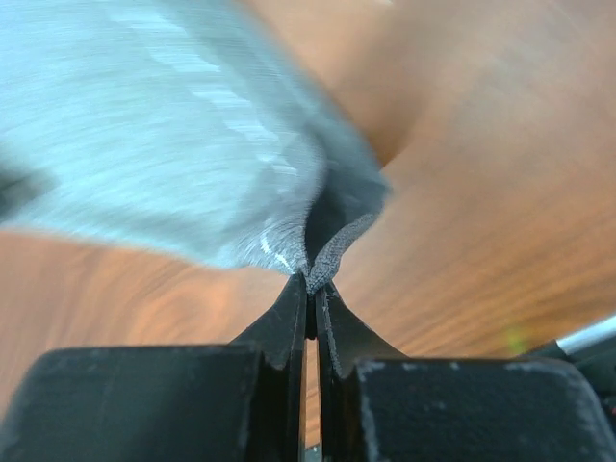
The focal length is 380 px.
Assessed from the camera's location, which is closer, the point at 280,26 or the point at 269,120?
the point at 280,26

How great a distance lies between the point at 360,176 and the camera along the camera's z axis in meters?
0.191

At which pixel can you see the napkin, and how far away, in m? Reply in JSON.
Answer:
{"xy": [164, 144], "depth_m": 0.203}

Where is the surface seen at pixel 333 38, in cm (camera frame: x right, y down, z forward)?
(0.8, -8.5, 16.1)

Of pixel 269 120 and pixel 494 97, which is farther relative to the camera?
pixel 269 120

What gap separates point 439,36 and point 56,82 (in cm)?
19.0

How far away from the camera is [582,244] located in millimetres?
190

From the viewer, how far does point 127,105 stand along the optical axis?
0.638 ft

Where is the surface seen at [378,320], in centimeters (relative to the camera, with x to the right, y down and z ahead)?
(4.1, 5.4, 24.5)

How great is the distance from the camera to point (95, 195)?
229mm

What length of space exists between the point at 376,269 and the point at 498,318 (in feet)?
0.260

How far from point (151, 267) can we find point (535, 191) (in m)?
0.236

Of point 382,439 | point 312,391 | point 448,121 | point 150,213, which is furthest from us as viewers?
point 312,391

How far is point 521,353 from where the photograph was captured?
0.780ft

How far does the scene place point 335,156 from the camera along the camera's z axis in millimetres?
186

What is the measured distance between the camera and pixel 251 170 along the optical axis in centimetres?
20.1

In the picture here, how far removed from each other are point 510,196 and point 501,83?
55mm

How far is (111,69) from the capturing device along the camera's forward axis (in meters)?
0.185
